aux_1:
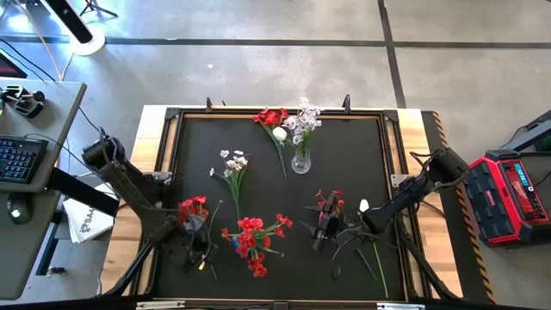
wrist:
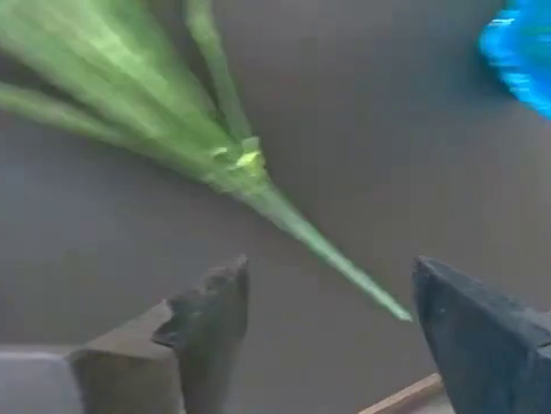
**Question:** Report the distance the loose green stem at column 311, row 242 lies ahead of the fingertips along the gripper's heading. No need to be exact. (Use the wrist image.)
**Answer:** 68mm

